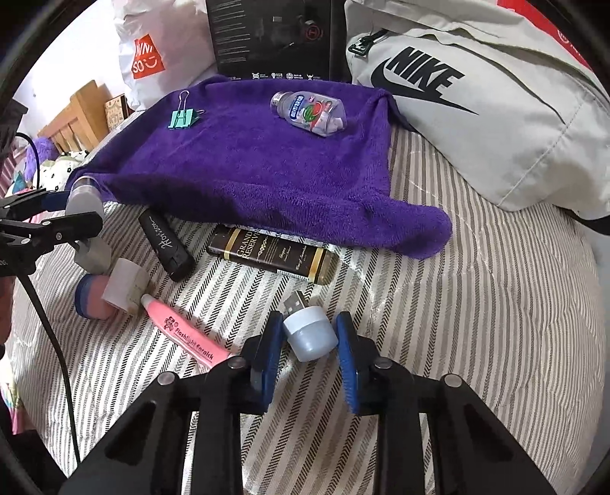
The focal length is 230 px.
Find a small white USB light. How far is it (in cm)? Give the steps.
Position in the image: (311, 333)
Endpoints: (285, 335), (326, 316)
Size in the image = √((326 - 285)² + (335 - 316)²) = 45 px
True size ≈ 2.2 cm
Depth = focal length × true size / size in the image = 230 × 2.2 / 45 = 11.2 cm
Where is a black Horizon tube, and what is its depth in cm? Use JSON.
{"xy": [166, 244], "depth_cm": 14.1}
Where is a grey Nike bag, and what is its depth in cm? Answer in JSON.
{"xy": [476, 99], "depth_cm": 12.4}
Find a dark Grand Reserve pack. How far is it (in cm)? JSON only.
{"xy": [272, 253], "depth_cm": 13.8}
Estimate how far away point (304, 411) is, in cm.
10.2
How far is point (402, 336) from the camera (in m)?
0.121
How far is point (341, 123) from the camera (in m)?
0.203
